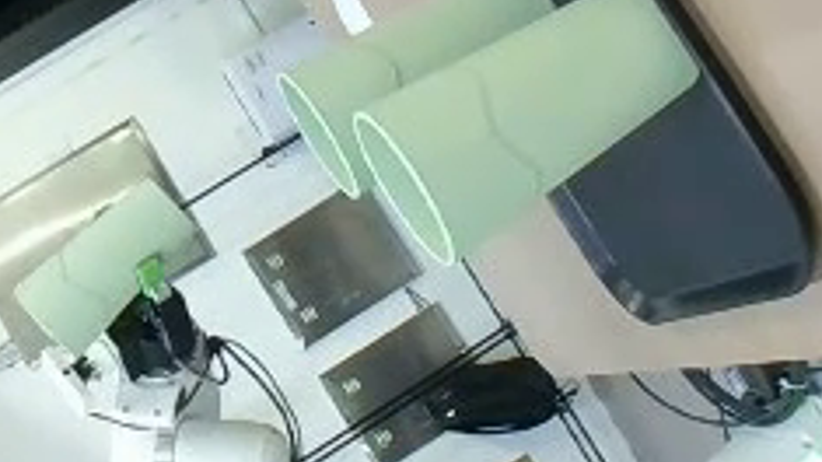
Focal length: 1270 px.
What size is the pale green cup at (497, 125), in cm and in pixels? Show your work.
Real size ≈ 16.9 cm
Edge pixels: (385, 204), (658, 14)
Size in pixels = sqrt((658 - 385)^2 + (204 - 14)^2) = 333 px
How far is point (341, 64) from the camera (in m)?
0.705
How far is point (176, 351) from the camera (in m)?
1.217
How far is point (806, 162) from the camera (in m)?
0.569
